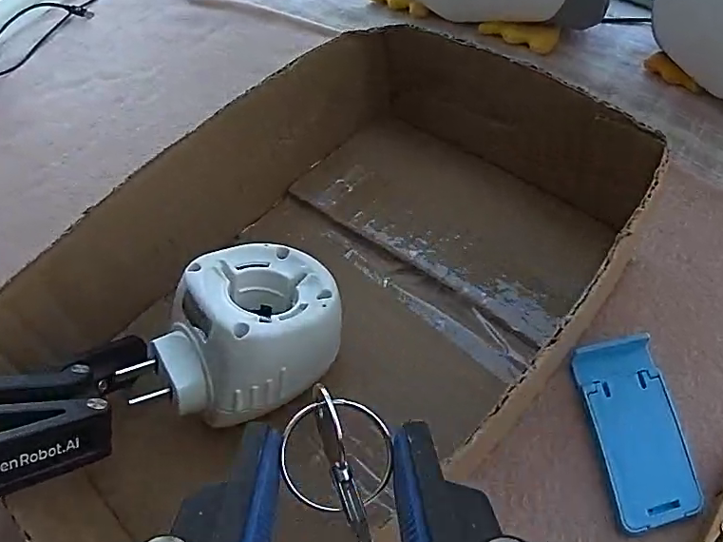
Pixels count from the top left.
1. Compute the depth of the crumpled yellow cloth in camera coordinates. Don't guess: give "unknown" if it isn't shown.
unknown
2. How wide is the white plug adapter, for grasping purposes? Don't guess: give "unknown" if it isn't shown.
0.070 metres
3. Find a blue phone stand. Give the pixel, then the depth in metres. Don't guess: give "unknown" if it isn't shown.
(639,433), 0.199 metres
